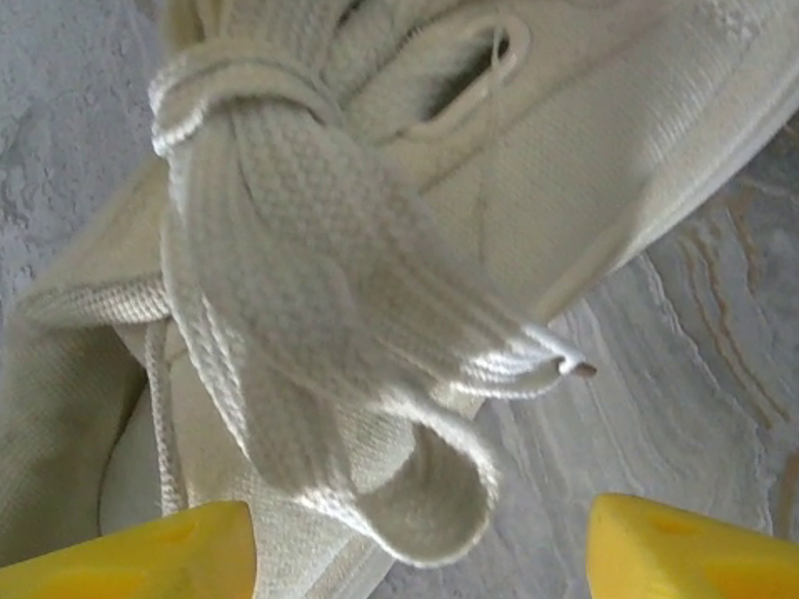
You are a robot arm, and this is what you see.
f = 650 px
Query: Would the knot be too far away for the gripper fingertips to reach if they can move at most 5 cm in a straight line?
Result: Yes
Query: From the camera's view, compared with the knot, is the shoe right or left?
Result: Right
